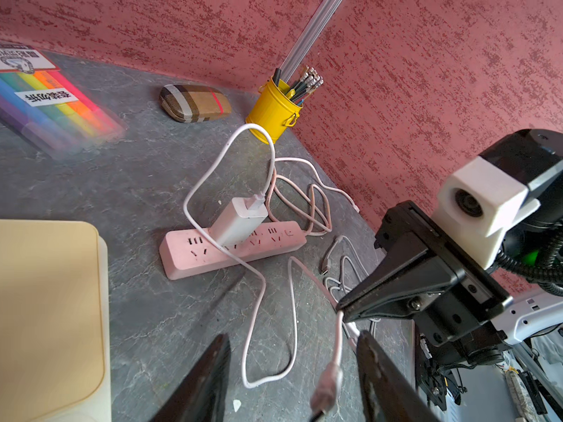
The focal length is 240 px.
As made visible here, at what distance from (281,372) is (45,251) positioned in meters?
0.246

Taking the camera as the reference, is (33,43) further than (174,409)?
Yes

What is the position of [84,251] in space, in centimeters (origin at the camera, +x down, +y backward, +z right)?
(3.0, -19.7, -15.6)

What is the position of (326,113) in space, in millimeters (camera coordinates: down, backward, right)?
(-304, -780, 152)

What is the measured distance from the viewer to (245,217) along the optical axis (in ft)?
0.848

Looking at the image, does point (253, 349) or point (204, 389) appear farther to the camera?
point (253, 349)

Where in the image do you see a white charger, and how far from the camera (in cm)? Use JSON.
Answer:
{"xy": [239, 218], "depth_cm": 25.7}

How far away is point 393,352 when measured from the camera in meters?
0.433

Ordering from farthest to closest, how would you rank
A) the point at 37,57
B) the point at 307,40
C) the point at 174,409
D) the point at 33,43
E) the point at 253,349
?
the point at 307,40 > the point at 33,43 > the point at 37,57 > the point at 253,349 > the point at 174,409

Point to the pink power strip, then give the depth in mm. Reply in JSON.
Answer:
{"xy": [232, 249], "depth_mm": 298}

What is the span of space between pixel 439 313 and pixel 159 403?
9.38 inches

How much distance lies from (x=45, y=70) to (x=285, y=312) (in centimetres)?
40.9

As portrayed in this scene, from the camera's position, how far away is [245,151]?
513 millimetres

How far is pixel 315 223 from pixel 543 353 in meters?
1.396

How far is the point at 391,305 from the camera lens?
19.1 cm

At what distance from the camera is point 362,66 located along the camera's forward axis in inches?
27.32

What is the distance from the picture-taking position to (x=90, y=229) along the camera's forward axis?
8.22 inches

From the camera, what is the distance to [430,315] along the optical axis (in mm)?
191

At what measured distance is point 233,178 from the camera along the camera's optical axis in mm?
433
